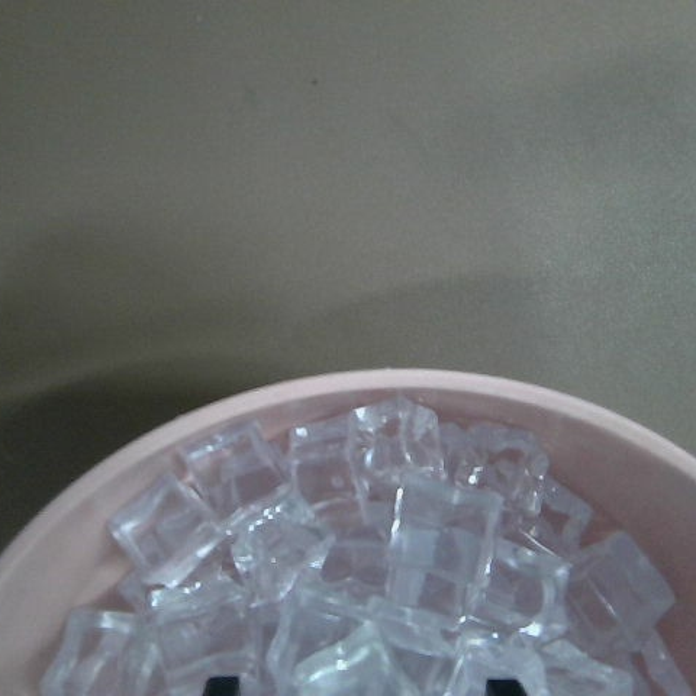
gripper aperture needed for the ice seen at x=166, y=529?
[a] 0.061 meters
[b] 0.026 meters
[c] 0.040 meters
b
